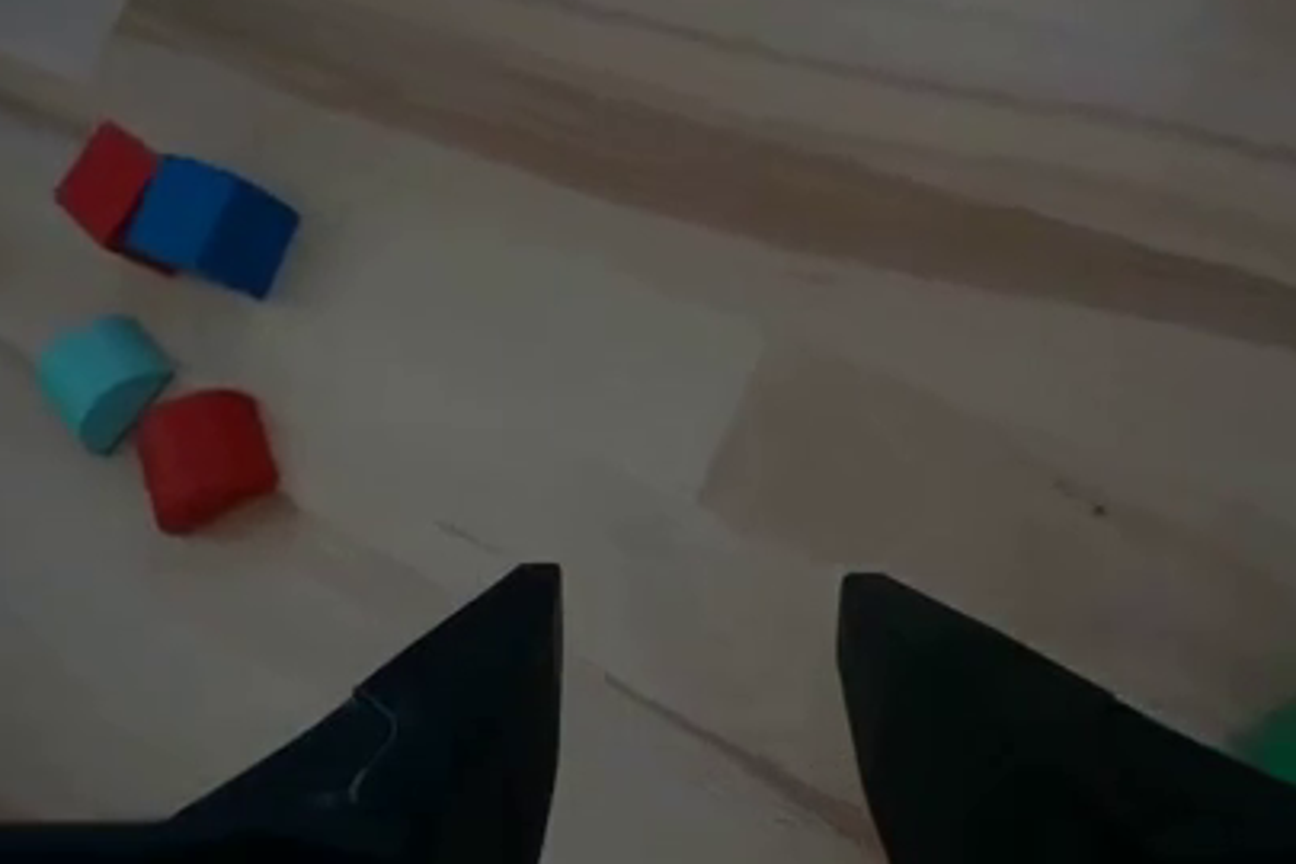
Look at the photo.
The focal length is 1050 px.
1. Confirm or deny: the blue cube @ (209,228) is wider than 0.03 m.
yes
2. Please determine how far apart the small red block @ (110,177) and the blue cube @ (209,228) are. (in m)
0.044 m
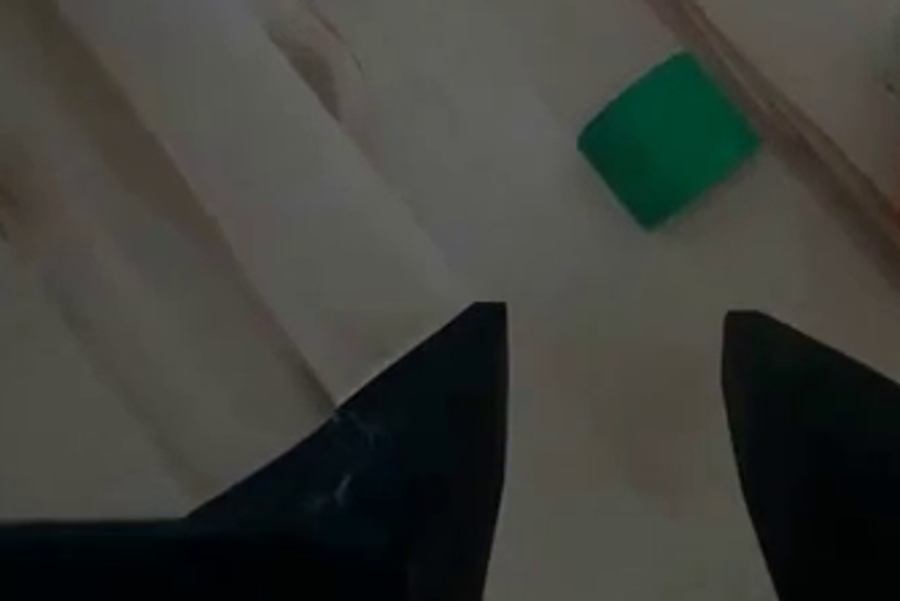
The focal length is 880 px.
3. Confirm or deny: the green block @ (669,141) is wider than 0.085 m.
no
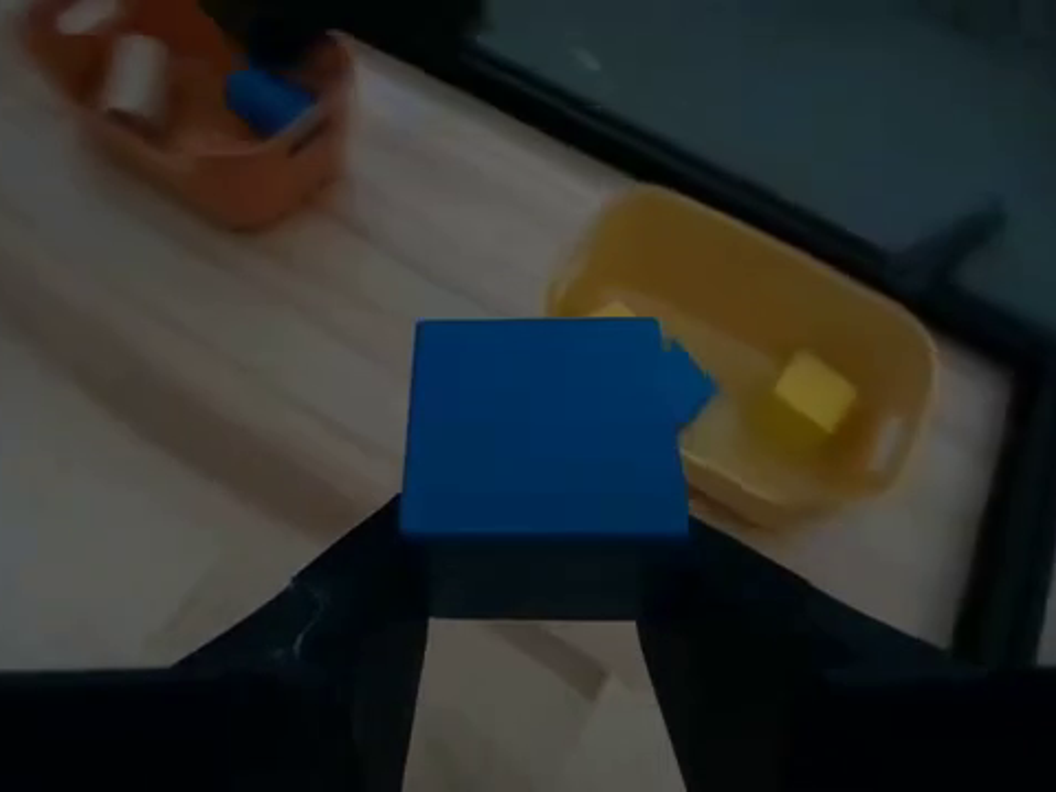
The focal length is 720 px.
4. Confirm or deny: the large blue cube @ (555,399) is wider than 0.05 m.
no
